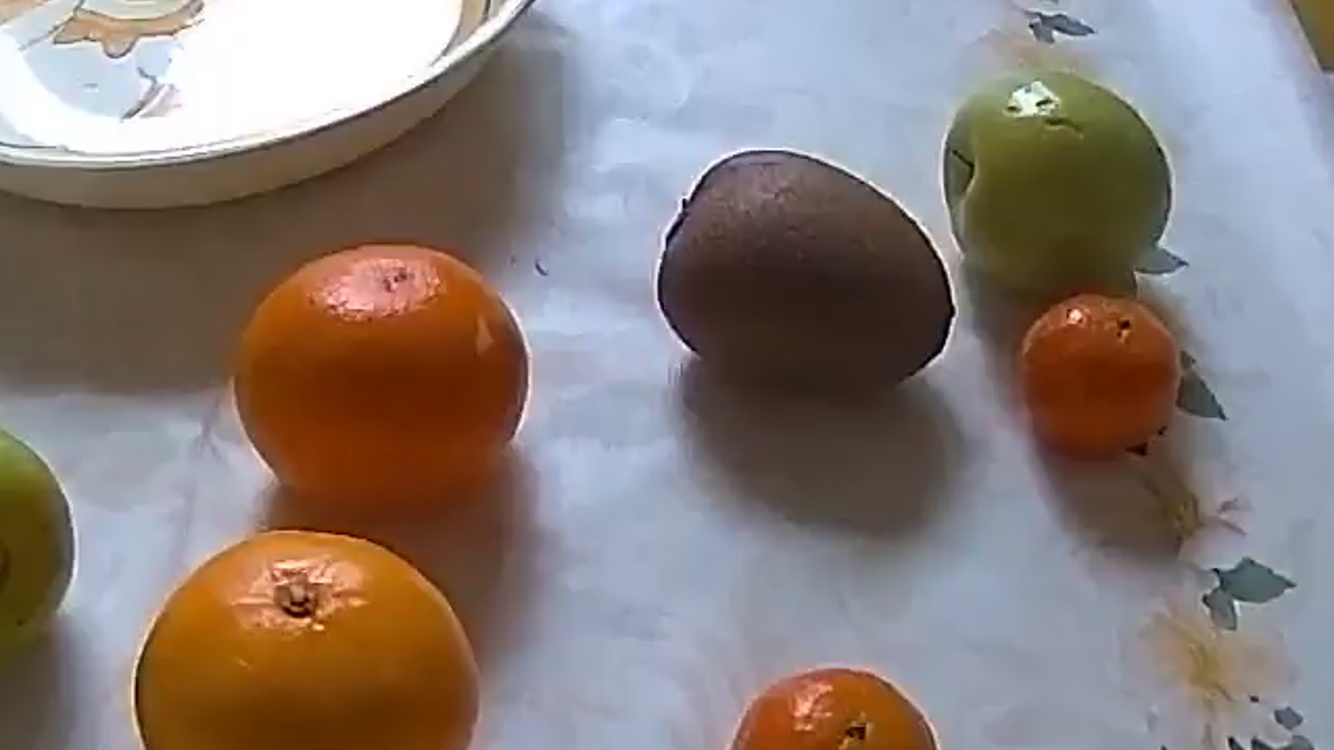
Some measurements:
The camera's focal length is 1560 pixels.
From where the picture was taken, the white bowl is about 0.41 meters away.
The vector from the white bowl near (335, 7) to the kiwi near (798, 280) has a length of 0.17 meters.
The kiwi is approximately 0.06 meters in width.
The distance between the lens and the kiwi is 0.32 meters.
